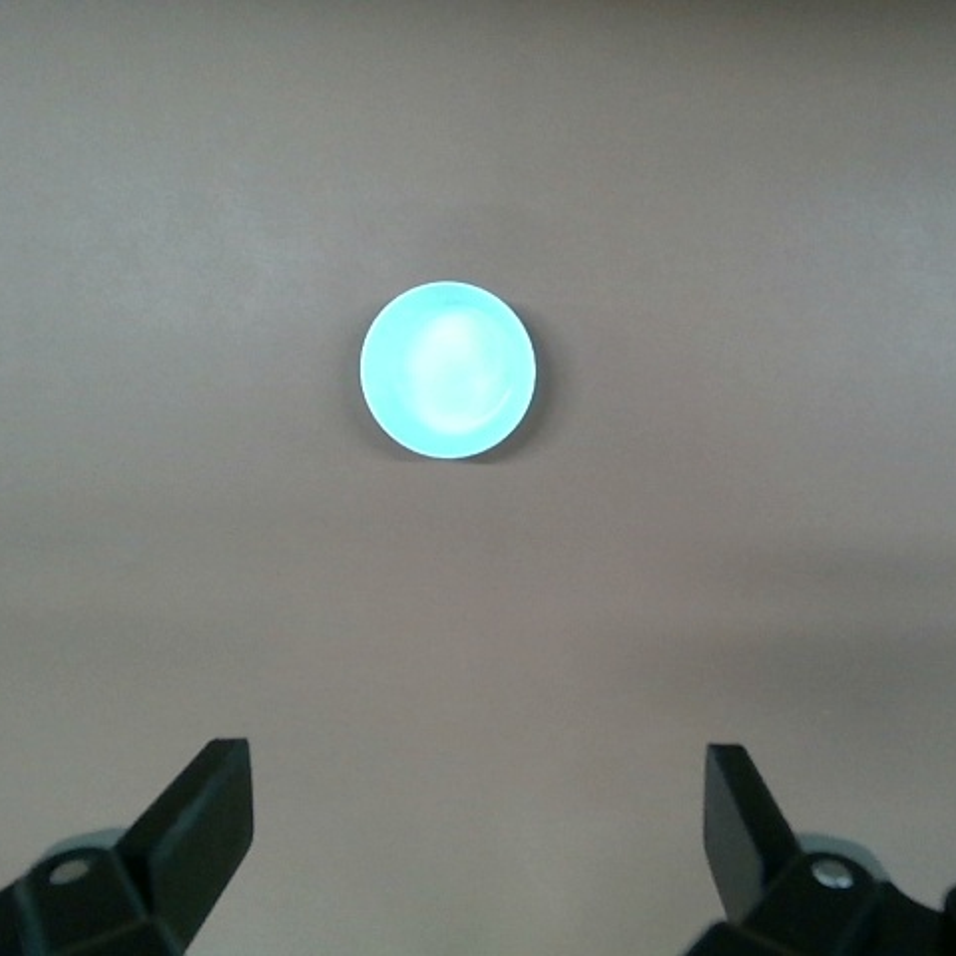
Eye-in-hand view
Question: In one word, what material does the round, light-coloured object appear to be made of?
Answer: Plastic

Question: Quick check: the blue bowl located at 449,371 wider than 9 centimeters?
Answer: yep

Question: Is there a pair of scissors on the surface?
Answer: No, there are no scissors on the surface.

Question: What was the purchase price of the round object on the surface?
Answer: The photo does not show that.

